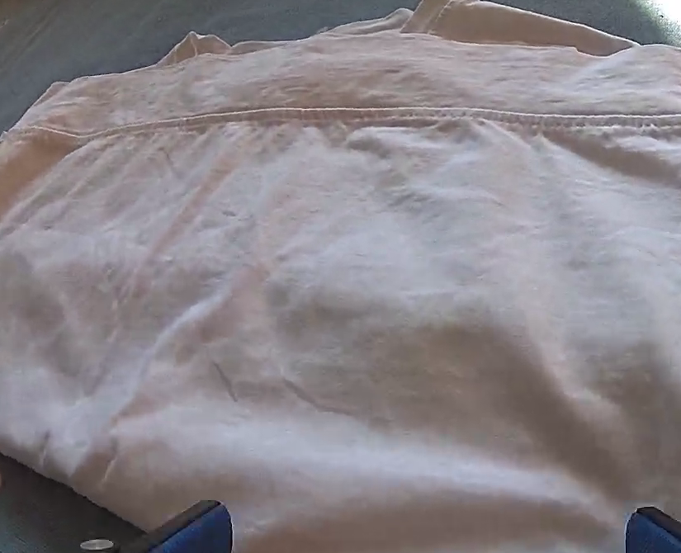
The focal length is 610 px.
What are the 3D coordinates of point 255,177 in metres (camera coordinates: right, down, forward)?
(-0.037, -0.043, 0.265)

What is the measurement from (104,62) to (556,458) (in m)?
0.44

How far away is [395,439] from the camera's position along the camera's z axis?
173 mm

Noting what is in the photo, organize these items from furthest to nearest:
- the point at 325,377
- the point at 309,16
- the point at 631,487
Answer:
the point at 309,16
the point at 325,377
the point at 631,487

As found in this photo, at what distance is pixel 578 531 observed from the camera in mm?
138

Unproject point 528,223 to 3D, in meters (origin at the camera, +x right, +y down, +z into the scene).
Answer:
(0.060, -0.018, 0.193)

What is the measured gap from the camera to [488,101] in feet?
0.78

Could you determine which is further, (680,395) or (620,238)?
(620,238)

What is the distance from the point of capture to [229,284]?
22.9 cm

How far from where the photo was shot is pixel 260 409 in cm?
19.6

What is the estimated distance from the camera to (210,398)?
0.21 meters

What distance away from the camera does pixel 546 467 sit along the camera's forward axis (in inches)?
5.92

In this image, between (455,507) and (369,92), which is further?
(369,92)

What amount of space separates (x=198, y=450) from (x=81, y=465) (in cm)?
5.2

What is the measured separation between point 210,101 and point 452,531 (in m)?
0.26

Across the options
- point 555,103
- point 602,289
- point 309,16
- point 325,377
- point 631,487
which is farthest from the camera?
point 309,16

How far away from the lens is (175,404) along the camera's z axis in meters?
0.21

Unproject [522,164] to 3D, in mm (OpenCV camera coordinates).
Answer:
(63, -41, 210)

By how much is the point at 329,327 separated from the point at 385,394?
0.03 metres

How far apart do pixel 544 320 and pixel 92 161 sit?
0.28 meters

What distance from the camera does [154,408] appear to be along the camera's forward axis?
0.21 metres

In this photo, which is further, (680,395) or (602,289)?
(602,289)

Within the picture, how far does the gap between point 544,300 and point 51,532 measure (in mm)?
200
